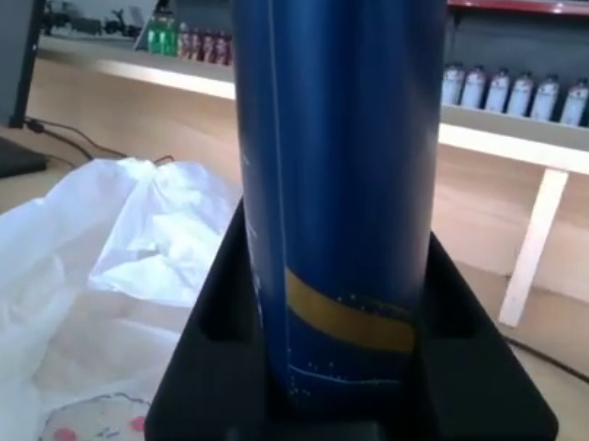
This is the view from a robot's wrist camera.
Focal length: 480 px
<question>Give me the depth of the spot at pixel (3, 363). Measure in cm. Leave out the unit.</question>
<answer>28.5</answer>
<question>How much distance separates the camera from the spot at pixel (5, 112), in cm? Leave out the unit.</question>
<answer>54.7</answer>
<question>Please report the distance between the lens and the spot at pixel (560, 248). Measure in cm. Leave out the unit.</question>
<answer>50.7</answer>
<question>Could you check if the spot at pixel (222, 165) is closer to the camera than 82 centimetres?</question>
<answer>yes</answer>
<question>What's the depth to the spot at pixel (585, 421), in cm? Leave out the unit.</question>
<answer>35.3</answer>
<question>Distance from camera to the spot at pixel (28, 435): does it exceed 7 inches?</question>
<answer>yes</answer>
